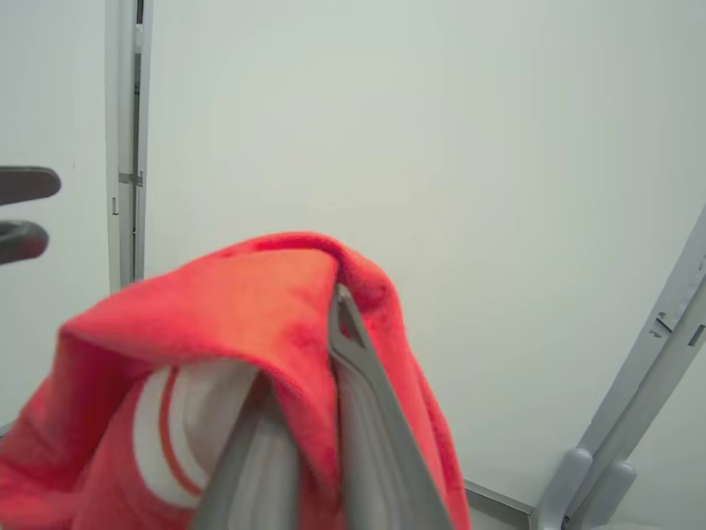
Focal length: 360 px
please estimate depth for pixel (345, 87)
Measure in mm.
637 mm
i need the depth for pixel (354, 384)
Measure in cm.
7.3 cm
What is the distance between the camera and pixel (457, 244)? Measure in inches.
25.8 in
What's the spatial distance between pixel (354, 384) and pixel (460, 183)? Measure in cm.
60.5 cm
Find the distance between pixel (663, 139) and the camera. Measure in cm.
54.3 cm
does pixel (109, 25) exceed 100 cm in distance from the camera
no
